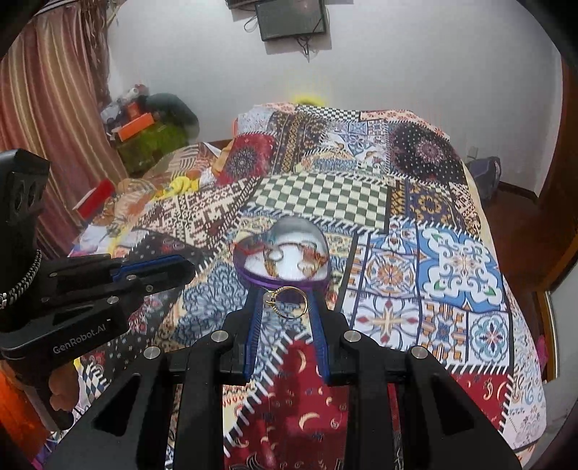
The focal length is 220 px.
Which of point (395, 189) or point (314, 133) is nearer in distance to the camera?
point (395, 189)

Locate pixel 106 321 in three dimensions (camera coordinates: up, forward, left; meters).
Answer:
(-0.039, 0.077, 0.084)

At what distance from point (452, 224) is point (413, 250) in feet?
0.34

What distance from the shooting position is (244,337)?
0.263 feet

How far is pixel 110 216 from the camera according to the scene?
76.7 cm

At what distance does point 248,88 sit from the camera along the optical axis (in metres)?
1.27

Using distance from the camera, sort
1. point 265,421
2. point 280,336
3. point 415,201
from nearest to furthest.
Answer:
1. point 265,421
2. point 280,336
3. point 415,201

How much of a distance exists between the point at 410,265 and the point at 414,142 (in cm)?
52.4

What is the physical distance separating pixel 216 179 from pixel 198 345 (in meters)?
0.70

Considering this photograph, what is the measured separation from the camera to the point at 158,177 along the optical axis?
3.318 ft

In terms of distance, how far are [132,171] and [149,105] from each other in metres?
0.60

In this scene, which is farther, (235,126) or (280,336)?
(235,126)

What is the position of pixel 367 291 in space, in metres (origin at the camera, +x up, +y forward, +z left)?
(-0.055, 0.216, -0.090)

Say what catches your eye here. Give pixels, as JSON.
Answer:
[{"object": "ring", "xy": [287, 302]}, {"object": "curtain", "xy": [47, 109]}]

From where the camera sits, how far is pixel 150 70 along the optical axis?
3.992 feet

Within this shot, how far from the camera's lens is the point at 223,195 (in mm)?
371

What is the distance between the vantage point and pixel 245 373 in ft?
0.22

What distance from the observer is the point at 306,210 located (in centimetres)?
32.0
